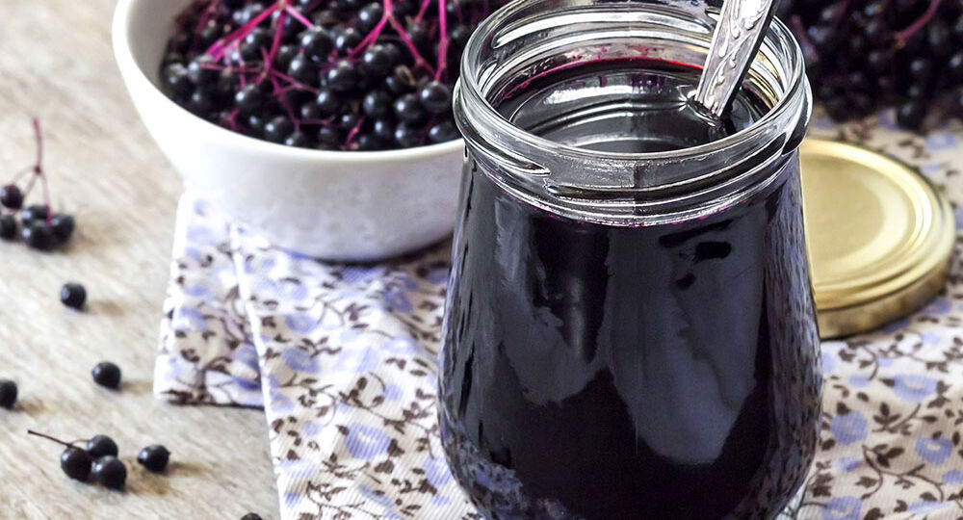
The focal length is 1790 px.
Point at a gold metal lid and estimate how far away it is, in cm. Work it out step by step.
Pixel: (871, 235)
Endpoints: (850, 144), (889, 320)
Size in the image = √((889 - 850)² + (320 - 144)²) = 180 px
Physical size ≈ 3.7 cm
Depth = focal length · physical size / size in the image = 1790 · 3.7 / 180 = 36.8 cm
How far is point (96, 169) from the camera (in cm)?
41.1
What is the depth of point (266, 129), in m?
0.361
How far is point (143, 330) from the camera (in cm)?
36.8
